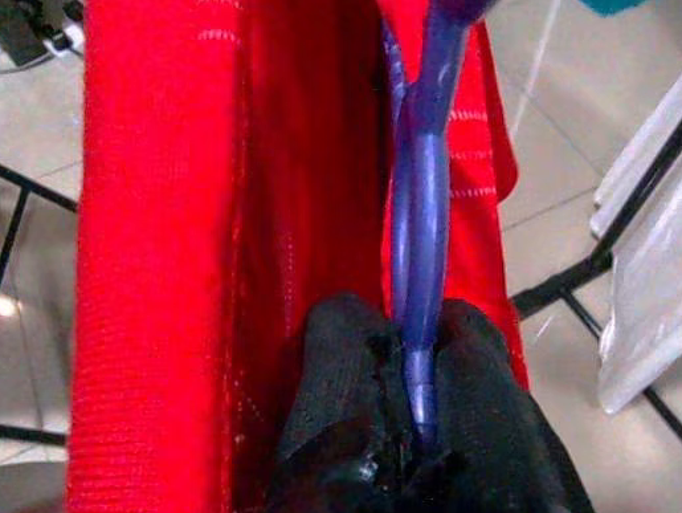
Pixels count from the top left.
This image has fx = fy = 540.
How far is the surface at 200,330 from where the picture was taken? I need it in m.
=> Looks like 0.078 m.
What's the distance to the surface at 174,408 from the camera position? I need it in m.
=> Estimated at 0.074 m.
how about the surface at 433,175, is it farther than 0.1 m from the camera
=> No.
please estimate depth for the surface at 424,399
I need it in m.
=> Somewhere near 0.071 m.
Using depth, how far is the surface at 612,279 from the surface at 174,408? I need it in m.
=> The distance is about 0.884 m.
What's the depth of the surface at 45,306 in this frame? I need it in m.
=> Around 0.992 m.
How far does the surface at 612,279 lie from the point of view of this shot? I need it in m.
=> The depth is 0.831 m.
